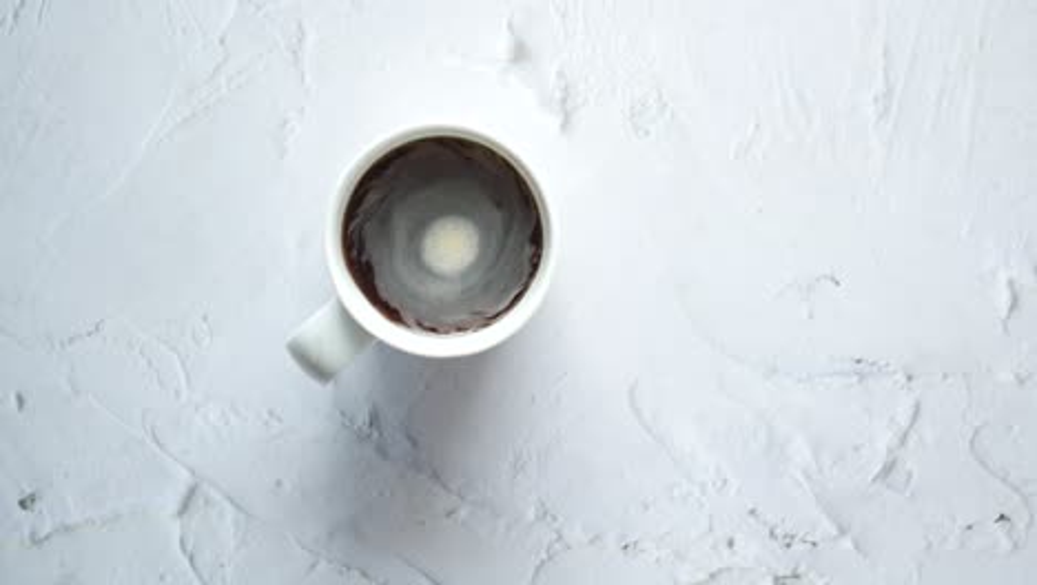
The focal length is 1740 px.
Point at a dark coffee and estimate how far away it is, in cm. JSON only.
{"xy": [442, 235], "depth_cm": 66.9}
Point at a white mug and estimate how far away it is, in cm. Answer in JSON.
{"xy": [366, 320], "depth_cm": 63.5}
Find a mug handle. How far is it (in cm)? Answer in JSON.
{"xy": [329, 342], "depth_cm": 63.0}
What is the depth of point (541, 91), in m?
0.684
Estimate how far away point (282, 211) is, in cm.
68.9
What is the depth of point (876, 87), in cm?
68.5
